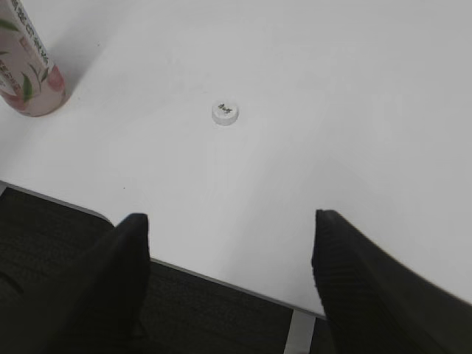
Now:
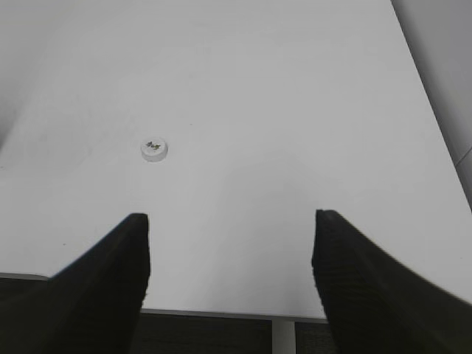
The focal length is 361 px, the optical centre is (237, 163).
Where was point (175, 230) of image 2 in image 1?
[231, 200]
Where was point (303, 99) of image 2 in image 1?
[394, 88]
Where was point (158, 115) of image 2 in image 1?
[235, 77]
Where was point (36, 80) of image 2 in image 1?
[123, 18]
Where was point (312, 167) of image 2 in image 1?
[388, 166]
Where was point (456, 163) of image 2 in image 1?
out of view
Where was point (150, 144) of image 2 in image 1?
[221, 106]
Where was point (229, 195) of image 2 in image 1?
[292, 177]
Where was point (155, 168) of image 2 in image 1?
[222, 132]
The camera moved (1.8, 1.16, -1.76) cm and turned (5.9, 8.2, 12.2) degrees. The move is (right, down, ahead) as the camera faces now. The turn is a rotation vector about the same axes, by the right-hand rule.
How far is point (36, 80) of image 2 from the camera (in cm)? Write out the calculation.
In image 1: (123, 18)
Lens distortion: small
Without the rotation = (123, 18) rotated by (-5.9, -8.2, -12.2) degrees = (43, 85)
Shift in x = 43 - 36 = 7 px, too small to triangulate
Depth ≈ 49.0 cm
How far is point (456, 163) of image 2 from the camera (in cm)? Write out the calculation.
In image 1: out of view, so can't triangulate
Depth ≈ 46.7 cm
